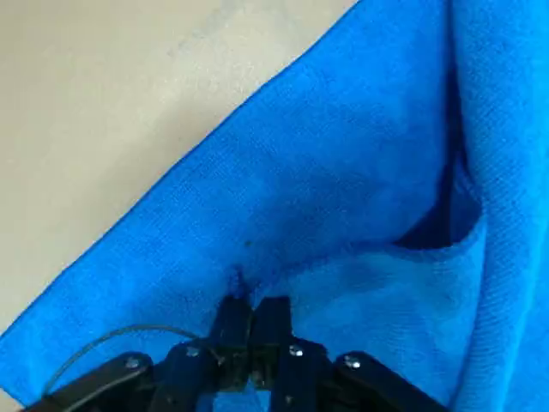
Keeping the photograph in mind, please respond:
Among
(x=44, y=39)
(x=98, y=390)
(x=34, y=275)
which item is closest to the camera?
(x=98, y=390)

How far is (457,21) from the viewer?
0.140 m

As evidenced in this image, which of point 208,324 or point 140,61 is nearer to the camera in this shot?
point 140,61

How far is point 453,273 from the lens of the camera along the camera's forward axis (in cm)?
15.0

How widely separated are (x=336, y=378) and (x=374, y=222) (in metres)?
0.087

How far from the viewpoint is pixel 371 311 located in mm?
170

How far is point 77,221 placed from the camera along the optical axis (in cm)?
16.0

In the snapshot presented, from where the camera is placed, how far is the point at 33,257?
0.531 ft

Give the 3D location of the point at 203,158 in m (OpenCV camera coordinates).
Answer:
(-0.034, -0.024, 0.155)

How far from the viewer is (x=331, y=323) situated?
0.172m

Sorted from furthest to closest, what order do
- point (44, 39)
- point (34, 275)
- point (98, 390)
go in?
point (34, 275) > point (44, 39) > point (98, 390)

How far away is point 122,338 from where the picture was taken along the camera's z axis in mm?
170

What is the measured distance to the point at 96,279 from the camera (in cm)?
16.3

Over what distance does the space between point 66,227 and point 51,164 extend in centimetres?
3.0

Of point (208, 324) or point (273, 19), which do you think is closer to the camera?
point (273, 19)

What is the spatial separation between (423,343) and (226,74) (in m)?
0.165

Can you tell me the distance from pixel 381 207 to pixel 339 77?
6.5 centimetres

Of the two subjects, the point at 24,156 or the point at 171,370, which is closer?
the point at 171,370

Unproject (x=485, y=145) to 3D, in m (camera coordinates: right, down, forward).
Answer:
(0.091, -0.028, 0.144)

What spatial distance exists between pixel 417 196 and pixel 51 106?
17.7 centimetres

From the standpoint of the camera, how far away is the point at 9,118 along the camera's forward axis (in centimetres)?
14.8

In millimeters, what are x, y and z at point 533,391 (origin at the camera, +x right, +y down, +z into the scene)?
(142, 101, 183)

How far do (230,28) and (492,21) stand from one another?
4.28 inches
